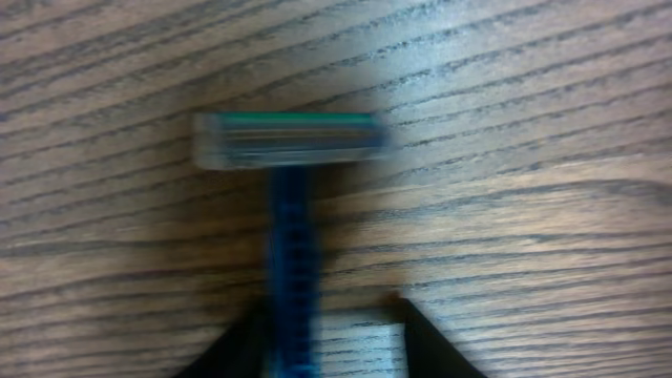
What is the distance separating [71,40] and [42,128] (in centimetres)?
2.4

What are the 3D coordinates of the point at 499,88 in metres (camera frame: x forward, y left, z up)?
(0.086, -0.041, 0.026)

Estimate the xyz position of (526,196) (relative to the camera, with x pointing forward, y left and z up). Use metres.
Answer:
(0.092, -0.052, -0.002)

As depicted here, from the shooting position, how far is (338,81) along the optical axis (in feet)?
0.279

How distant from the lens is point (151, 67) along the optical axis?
83 mm

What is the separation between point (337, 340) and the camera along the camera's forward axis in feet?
0.329

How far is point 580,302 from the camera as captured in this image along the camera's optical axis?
100 millimetres

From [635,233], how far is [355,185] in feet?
0.266

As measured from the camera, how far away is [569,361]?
0.104 m

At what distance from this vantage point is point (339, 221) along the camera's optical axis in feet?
0.304

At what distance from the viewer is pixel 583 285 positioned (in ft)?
0.323

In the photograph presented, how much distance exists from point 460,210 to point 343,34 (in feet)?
0.180

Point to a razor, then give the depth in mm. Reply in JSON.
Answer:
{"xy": [289, 200], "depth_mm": 88}

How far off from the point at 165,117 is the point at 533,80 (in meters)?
0.094

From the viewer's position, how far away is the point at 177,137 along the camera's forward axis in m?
0.087
